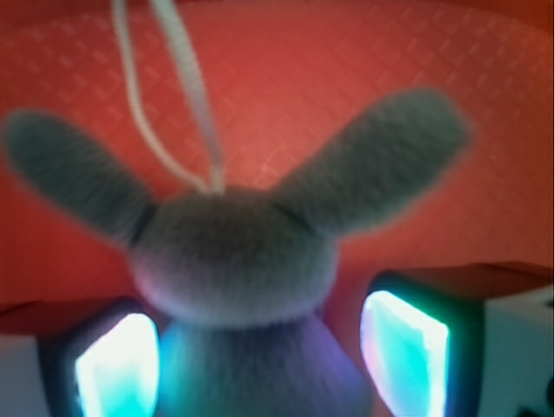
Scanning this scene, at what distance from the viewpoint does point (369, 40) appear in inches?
3.73

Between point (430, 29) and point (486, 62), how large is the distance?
0.94 inches

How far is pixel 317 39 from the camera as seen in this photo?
0.094m

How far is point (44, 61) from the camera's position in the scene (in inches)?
3.58

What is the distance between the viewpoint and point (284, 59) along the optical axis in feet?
0.309

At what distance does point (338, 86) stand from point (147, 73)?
6.4 cm

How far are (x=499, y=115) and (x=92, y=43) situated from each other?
0.146 meters

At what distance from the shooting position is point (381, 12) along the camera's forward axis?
9.4 cm

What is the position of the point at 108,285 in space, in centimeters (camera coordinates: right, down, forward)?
(-4.7, 2.2, 8.4)

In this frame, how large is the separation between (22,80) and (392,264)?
13.8 centimetres

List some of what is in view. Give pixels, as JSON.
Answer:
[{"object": "small dark-gray plush rabbit", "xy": [235, 261]}]

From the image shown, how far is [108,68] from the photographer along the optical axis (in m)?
0.092

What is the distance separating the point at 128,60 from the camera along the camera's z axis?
0.304 ft

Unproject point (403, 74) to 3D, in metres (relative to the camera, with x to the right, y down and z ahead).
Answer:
(0.048, -0.048, 0.095)

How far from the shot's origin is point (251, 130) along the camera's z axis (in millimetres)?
86
